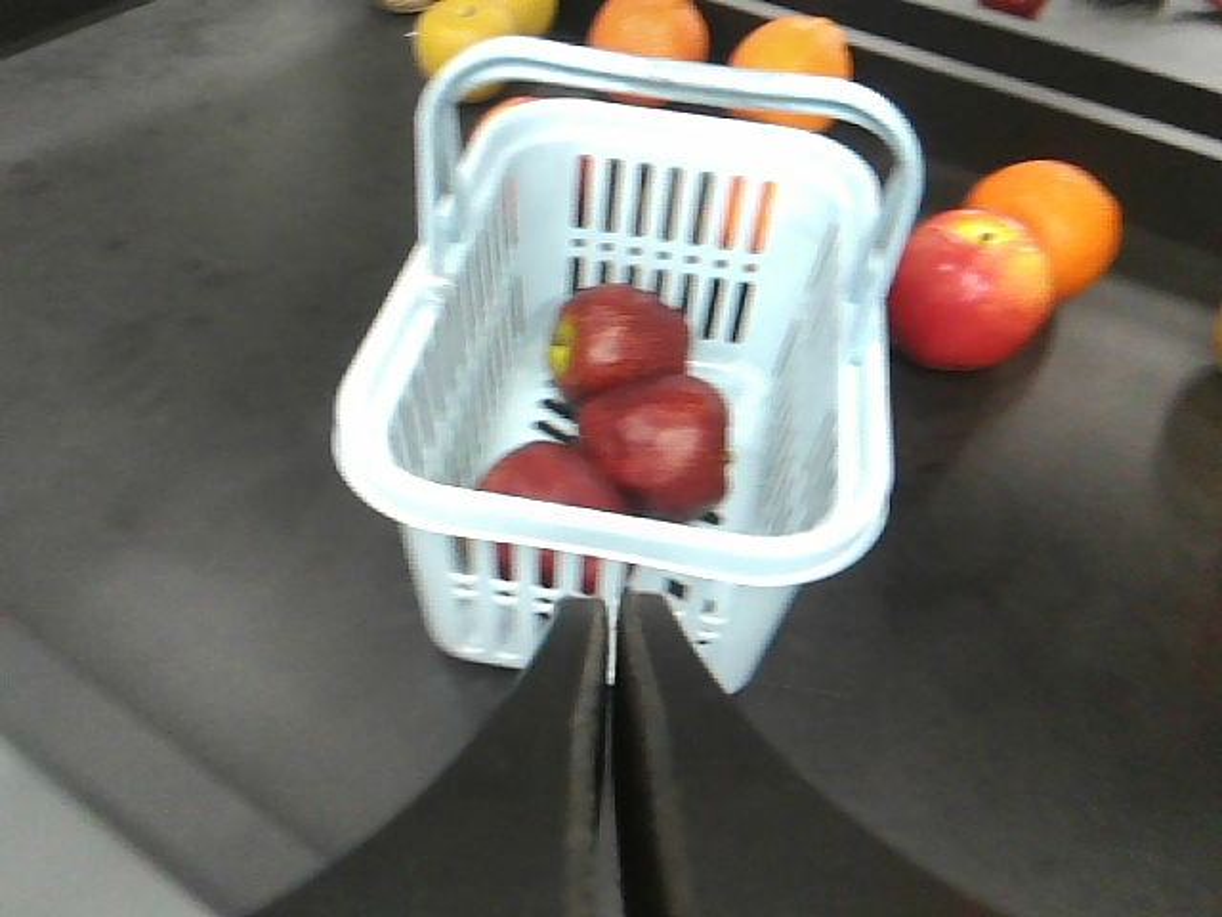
Does the red apple fall short of being as far from the camera as the handle?
A. yes
B. no
B
Does the red apple miss out on being the less distant of it and the handle from the lens?
A. yes
B. no
A
Setting something down next to the red apple but not between the red apple and the handle, which side of the red apple should it go, right or left?
A. right
B. left
A
On a centred gripper, which side is a bumper pad against the red apple least needed, left or right?
A. right
B. left
B
